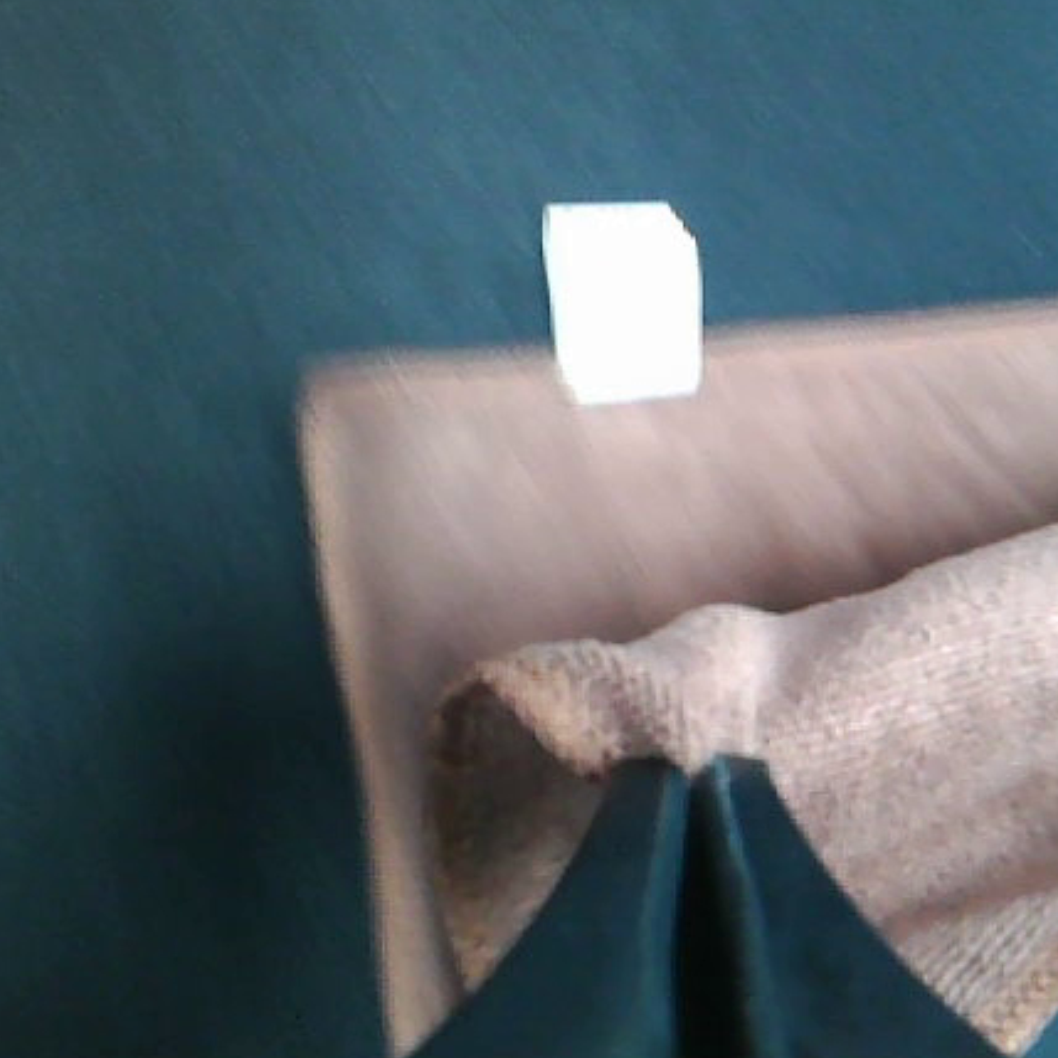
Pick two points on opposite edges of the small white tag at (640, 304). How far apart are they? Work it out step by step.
Actual span ≈ 3.4 cm
Edges: (548, 304), (701, 304)
Apparent span = 701 − 548 = 153 px
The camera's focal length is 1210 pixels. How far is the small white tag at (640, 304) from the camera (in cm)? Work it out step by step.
Depth = focal length × actual span ÷ apparent span = 1210 × 3.4 ÷ 153 = 26.9 cm
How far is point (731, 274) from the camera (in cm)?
27.2
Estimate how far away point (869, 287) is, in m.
0.286
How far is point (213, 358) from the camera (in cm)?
22.3
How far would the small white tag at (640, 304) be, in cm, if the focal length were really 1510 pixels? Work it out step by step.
Depth = focal length × actual span ÷ apparent span = 1510 × 3.4 ÷ 153 = 33.6 cm
